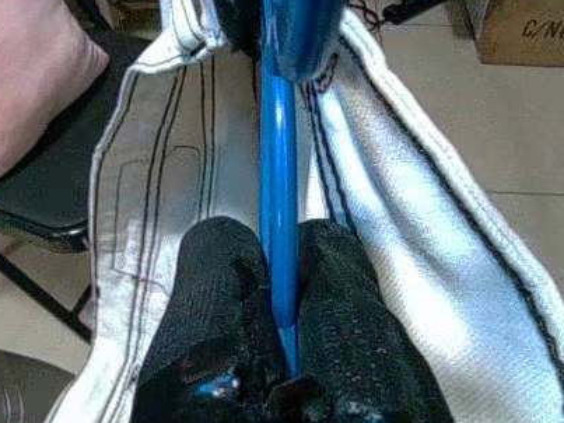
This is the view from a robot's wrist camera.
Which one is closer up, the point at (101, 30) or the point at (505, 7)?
The point at (101, 30).
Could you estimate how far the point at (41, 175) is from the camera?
About 28.3 inches.
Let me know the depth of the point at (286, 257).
About 3.1 inches.
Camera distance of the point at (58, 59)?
About 28.8 inches.
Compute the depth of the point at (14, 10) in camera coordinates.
About 26.5 inches.
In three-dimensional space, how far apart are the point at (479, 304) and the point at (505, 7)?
About 47.0 inches.
